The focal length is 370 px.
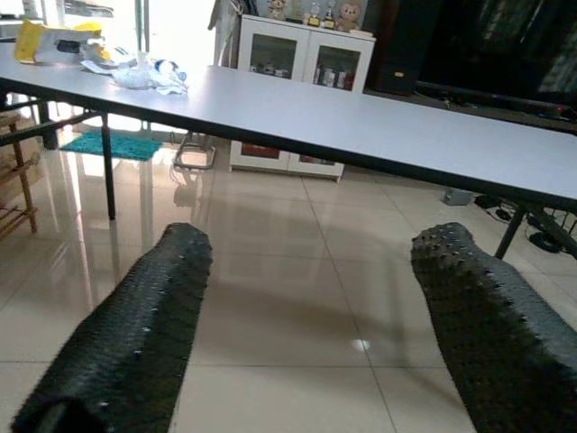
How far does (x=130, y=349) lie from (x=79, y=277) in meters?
1.329

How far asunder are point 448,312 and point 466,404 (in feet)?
0.076

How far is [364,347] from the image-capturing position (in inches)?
43.21

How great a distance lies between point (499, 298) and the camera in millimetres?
66

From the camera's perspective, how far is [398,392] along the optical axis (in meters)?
0.975

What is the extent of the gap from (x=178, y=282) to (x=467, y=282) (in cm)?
6.0

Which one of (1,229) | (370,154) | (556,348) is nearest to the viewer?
(556,348)

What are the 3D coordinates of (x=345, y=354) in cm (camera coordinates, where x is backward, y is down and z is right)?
(-106.7, 41.9, 17.3)

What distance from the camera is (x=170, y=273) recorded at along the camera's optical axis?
2.83 inches

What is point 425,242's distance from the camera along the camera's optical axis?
9.7 cm

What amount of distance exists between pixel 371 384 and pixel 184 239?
1044 millimetres

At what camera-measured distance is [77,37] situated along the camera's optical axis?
0.811m

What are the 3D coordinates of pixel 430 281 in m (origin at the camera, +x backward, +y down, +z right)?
(-0.093, 0.018, 0.037)

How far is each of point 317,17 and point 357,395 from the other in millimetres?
1849

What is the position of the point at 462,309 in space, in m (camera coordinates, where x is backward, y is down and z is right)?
(-0.078, 0.021, 0.038)

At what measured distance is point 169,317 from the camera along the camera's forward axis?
0.065 m

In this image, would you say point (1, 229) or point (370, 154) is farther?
point (1, 229)

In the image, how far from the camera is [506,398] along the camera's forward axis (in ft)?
0.219

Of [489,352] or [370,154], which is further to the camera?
[370,154]

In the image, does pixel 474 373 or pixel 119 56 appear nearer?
pixel 474 373

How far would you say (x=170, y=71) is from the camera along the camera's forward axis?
0.812 metres

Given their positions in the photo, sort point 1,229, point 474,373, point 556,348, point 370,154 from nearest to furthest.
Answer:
1. point 556,348
2. point 474,373
3. point 370,154
4. point 1,229
